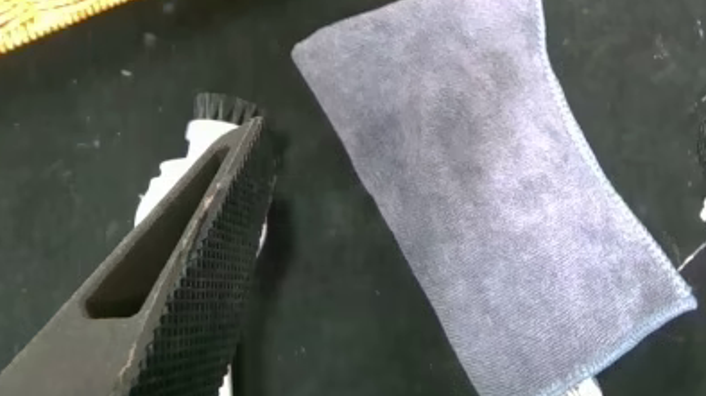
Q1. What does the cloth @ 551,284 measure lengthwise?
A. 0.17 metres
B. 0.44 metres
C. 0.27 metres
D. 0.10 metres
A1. A

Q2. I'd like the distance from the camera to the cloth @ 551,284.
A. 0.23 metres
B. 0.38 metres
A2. A

